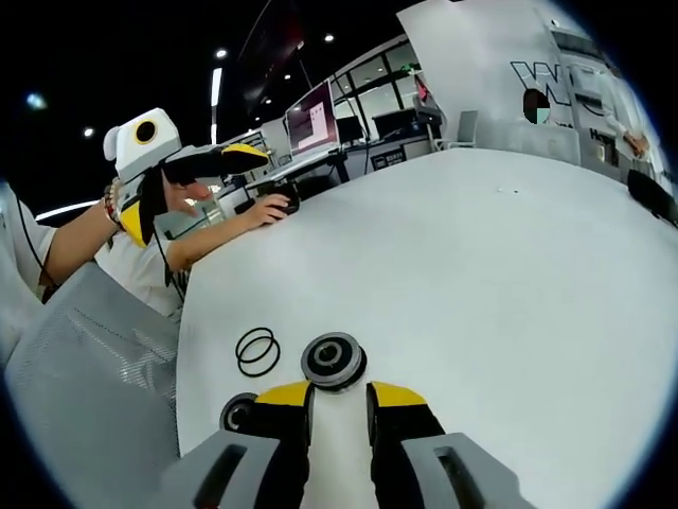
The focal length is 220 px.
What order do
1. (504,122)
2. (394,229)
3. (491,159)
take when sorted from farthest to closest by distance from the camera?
(504,122), (491,159), (394,229)

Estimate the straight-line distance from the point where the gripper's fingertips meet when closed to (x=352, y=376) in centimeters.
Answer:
0.8

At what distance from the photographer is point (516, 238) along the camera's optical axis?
0.689ft

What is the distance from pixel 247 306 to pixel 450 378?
0.748ft

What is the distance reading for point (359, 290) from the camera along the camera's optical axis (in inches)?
8.72

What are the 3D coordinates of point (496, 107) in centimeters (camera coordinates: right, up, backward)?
(124.2, 130.2, -110.0)

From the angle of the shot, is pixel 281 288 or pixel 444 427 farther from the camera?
pixel 281 288

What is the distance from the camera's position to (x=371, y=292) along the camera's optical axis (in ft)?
0.700

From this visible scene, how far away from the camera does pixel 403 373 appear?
135 millimetres

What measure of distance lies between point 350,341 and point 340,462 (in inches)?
3.25

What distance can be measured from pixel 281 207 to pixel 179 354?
0.418 m

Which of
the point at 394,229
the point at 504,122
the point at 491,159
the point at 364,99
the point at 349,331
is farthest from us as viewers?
the point at 364,99

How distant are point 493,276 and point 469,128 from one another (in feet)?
6.624

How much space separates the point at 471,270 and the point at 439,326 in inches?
3.03

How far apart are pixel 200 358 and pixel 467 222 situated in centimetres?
37.2

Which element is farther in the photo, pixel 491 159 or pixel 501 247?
pixel 491 159

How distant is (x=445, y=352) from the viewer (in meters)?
0.137

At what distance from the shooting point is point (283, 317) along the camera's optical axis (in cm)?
21.8

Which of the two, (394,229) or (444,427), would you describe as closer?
(444,427)

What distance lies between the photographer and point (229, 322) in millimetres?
237

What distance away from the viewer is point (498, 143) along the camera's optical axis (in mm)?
1205

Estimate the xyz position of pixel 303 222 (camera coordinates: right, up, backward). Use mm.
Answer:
(-77, 98, -447)

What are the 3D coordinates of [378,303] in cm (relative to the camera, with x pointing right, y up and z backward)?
(3.4, -3.0, -19.8)

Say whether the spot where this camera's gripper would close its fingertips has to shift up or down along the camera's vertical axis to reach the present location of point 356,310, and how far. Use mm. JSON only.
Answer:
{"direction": "up", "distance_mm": 26}

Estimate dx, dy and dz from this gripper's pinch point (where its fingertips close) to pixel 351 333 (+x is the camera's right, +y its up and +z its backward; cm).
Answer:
(0.4, 1.0, -5.3)

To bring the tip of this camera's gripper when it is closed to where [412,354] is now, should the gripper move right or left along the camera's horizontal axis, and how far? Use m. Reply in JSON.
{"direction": "right", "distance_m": 0.047}

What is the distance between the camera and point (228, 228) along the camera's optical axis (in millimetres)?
524
